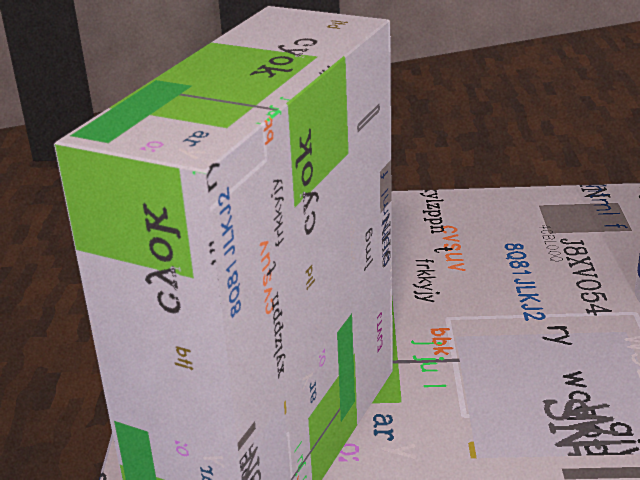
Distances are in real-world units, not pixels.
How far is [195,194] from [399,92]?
94.53 inches

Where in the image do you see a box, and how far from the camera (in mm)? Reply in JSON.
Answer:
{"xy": [241, 249], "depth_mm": 366}

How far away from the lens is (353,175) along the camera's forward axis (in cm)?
45.1

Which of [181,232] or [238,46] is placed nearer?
[181,232]

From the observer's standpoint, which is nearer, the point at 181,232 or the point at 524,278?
the point at 181,232

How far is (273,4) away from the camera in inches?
93.50

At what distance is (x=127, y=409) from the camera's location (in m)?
0.416

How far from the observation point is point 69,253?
2048 mm

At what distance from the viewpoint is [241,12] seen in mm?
2386

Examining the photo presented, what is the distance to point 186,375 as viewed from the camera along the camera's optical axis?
0.388 m

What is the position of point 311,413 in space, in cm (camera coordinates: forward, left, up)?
(46.1, 0.4, -8.1)

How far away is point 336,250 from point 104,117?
0.128 metres

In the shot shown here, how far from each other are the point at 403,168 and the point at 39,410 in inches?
41.22

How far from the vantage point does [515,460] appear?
19.60 inches

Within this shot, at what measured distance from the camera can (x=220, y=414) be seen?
39.0cm

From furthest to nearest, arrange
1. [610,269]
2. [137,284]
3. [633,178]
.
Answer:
[633,178], [610,269], [137,284]

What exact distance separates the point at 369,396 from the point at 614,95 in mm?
2261

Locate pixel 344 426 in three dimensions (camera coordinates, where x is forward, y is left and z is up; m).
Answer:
(0.506, -0.013, -0.095)
